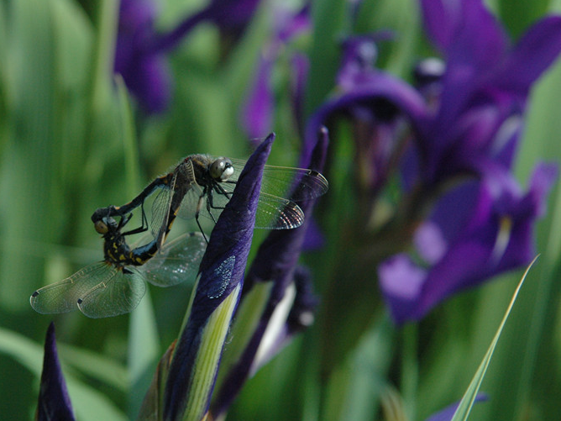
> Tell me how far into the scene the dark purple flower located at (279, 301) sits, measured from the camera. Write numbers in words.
two hundred five millimetres
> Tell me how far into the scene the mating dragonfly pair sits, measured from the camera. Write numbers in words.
two hundred twenty millimetres
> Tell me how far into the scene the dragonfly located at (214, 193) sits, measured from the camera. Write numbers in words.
two hundred nineteen millimetres
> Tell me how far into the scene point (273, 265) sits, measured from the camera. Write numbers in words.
one hundred ninety-nine millimetres
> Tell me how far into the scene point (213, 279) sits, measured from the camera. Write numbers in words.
one hundred seventy-six millimetres
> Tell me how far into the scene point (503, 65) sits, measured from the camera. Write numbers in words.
two hundred ninety-six millimetres
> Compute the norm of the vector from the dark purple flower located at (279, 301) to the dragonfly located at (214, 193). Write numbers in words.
thirty-one millimetres
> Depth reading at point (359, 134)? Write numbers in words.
three hundred twelve millimetres
